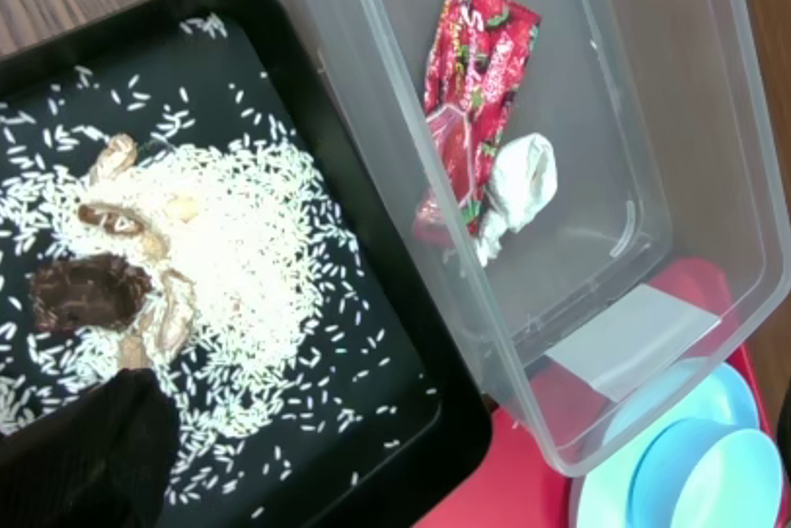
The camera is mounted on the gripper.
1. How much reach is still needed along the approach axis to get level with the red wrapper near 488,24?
About 26.5 cm
